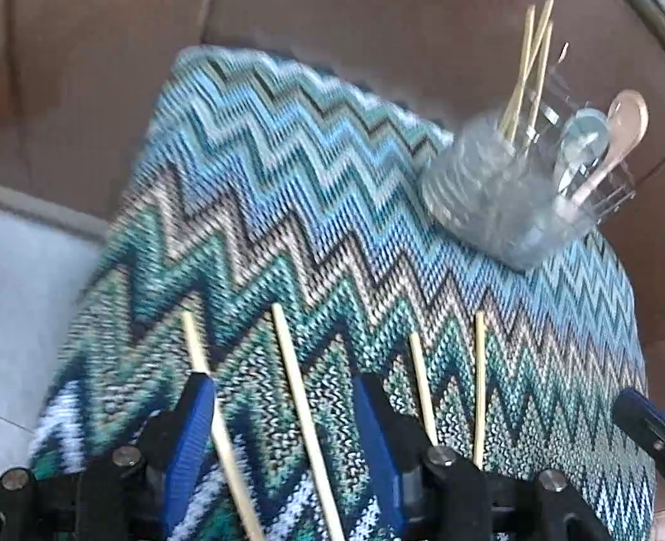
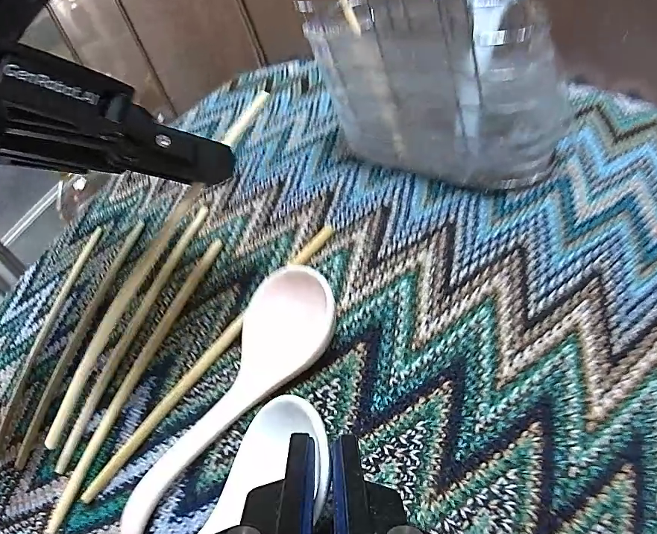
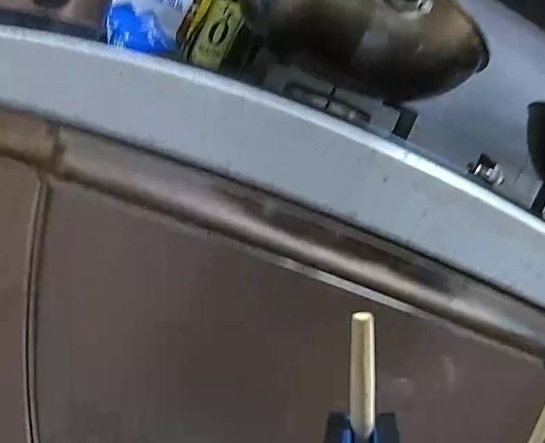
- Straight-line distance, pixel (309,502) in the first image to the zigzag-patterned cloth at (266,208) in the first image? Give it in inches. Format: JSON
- {"estimate_in": 6.7}
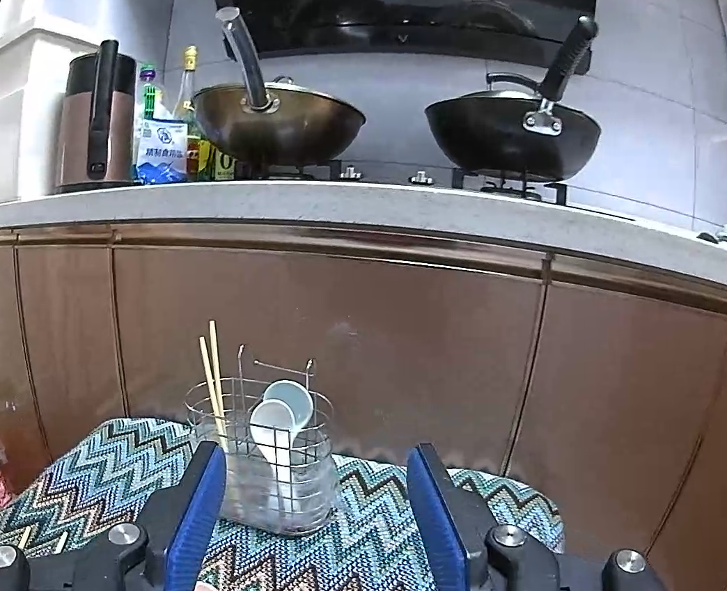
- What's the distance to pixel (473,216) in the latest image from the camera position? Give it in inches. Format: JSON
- {"estimate_in": 17.4}
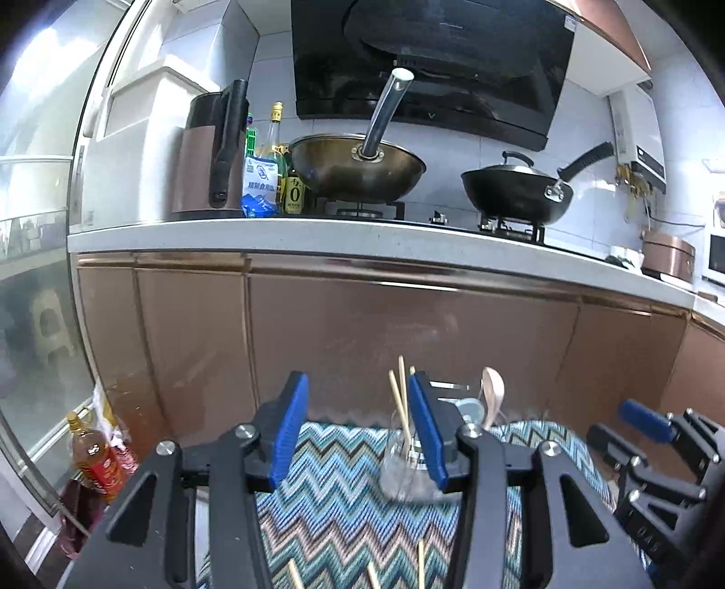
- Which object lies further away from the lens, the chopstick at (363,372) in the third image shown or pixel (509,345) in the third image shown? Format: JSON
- {"estimate": "pixel (509,345) in the third image shown"}
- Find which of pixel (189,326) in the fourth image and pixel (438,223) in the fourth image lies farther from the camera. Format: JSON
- {"estimate": "pixel (189,326) in the fourth image"}
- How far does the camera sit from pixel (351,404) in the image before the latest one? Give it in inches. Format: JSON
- {"estimate_in": 20.4}
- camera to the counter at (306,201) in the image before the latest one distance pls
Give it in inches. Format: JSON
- {"estimate_in": 18.5}
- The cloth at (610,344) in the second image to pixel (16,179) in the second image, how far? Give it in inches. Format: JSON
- {"estimate_in": 48.0}
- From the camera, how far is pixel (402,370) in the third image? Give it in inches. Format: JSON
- {"estimate_in": 10.0}
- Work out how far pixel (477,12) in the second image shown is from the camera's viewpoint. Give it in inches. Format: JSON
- {"estimate_in": 7.6}
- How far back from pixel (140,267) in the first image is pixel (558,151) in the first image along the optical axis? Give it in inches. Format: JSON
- {"estimate_in": 2.9}
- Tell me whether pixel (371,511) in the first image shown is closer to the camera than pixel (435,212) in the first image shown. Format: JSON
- {"estimate": true}
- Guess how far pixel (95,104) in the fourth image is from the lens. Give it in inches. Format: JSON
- {"estimate_in": 20.7}
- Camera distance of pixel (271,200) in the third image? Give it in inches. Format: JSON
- {"estimate_in": 9.3}
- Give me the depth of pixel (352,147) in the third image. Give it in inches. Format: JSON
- {"estimate_in": 8.6}
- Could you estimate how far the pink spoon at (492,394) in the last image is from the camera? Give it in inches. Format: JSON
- {"estimate_in": 11.4}
